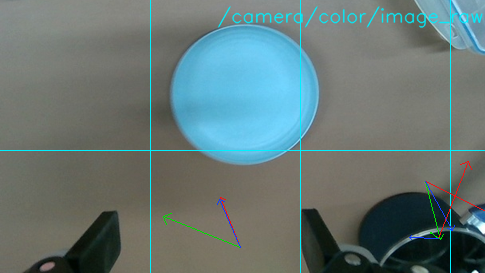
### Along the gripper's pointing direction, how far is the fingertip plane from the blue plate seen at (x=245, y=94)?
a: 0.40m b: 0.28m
b: 0.28m

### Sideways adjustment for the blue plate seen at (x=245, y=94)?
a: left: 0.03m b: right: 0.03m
b: right: 0.03m

